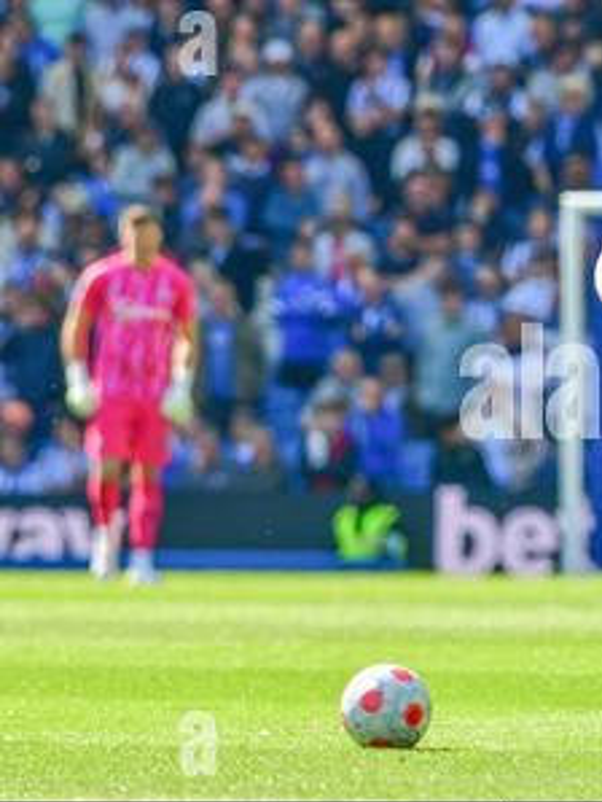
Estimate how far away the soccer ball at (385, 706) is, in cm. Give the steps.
Edges: (340, 706), (431, 706)
True size ≈ 30.6 cm
Size in the image = 431 - 340 = 91 px
Focal length ≈ 2860 px
Depth = focal length × true size / size in the image = 2860 × 30.6 / 91 = 961.7 cm
